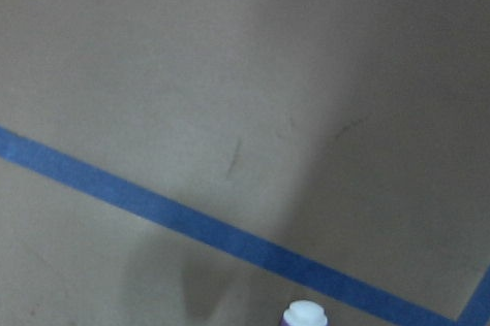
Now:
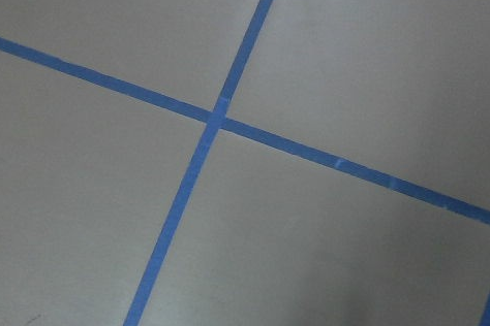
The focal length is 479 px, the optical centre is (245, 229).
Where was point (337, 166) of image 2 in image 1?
out of view
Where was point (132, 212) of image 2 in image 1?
out of view
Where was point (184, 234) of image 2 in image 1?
out of view
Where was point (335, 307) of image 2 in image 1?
out of view
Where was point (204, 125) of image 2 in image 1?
out of view
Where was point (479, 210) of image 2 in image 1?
out of view
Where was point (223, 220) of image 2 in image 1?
out of view
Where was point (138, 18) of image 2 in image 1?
out of view
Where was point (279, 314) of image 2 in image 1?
out of view
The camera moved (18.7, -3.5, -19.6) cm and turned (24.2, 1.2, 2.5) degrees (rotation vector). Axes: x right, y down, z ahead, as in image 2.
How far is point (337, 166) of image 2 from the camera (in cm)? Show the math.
In image 1: out of view, so can't triangulate
Estimated depth ≈ 36.2 cm
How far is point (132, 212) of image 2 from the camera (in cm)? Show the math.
In image 1: out of view, so can't triangulate
Estimated depth ≈ 36.1 cm
